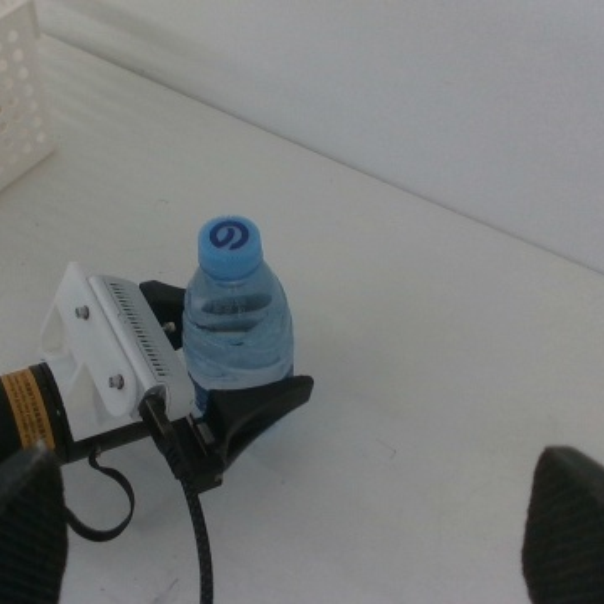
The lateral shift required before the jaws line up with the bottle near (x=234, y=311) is 18 mm left.
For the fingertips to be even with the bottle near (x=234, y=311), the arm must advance 265 mm.
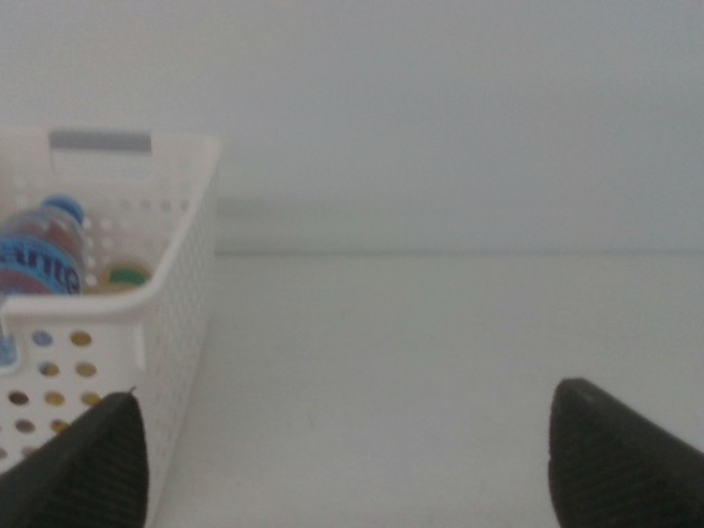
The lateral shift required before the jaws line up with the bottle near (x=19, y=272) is 172 mm left.
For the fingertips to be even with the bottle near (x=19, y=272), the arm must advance 241 mm.
